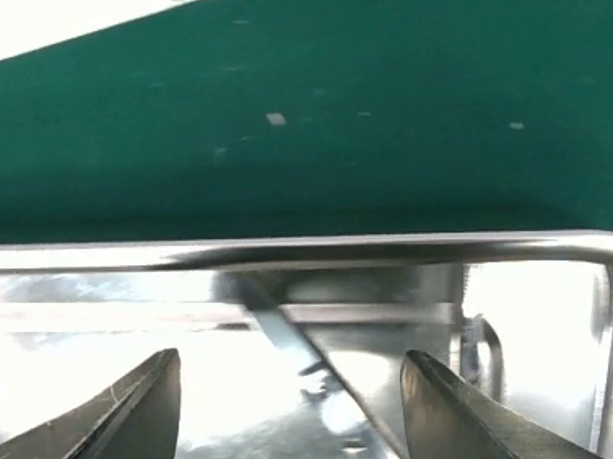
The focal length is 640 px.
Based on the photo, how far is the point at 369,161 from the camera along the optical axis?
0.153 metres

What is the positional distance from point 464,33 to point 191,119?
6.5 centimetres

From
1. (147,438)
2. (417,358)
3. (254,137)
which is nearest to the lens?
(147,438)

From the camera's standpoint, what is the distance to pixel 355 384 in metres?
0.170

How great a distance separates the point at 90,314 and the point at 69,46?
0.070m

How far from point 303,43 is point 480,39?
0.127 ft

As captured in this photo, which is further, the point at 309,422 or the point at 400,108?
the point at 309,422

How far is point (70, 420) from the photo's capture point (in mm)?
97

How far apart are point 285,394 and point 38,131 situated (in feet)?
0.309

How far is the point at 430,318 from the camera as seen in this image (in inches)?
6.37

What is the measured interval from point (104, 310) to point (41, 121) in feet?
0.170

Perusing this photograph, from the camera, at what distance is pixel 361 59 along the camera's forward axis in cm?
14.7

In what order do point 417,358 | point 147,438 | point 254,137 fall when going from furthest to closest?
point 254,137 → point 417,358 → point 147,438

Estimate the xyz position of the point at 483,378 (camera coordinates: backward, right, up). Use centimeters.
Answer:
(-16.4, 4.6, -3.9)

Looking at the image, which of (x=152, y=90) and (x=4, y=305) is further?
(x=4, y=305)

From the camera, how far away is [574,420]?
0.164 metres

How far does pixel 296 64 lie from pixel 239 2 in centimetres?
1.8

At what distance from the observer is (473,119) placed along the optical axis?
147mm

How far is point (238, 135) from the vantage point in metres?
0.155

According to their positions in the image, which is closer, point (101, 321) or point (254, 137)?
point (254, 137)

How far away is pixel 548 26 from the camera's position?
0.140 m

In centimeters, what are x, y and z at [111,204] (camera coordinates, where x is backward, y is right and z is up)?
(-16.4, -5.0, 0.6)

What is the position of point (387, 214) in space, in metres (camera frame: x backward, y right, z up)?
(-0.155, 0.019, 0.004)
